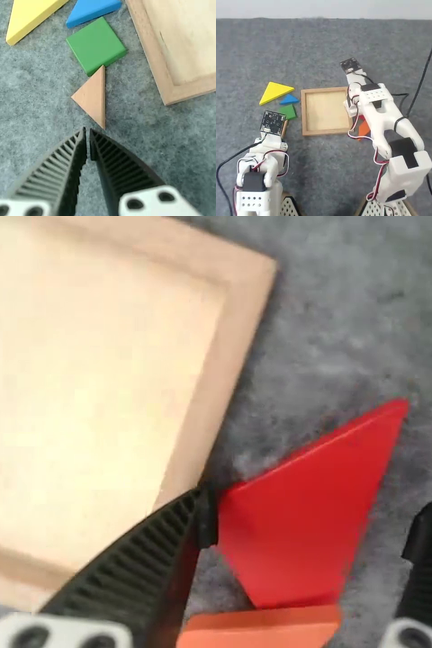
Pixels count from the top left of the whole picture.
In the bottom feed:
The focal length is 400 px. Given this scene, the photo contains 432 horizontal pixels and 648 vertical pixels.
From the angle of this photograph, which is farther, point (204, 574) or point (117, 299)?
point (204, 574)

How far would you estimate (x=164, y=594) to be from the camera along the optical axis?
0.278 ft

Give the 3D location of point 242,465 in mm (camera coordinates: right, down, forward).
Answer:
(8, 10, 124)

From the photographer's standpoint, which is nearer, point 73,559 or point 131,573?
point 131,573

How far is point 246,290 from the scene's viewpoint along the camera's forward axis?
0.105 meters

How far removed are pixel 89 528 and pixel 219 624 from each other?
0.170 ft

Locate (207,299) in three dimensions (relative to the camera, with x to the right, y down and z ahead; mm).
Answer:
(-2, -36, 111)

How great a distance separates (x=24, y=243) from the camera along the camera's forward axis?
0.361 feet

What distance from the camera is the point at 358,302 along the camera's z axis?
0.368ft

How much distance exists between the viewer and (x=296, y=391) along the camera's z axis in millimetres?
118

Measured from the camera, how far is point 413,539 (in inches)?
4.08

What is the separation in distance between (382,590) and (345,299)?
0.095 metres

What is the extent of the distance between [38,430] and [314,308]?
0.087 m

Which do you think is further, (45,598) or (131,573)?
(45,598)

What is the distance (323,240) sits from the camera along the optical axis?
0.357 feet

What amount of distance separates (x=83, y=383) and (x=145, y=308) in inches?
1.10

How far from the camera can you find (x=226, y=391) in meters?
0.111
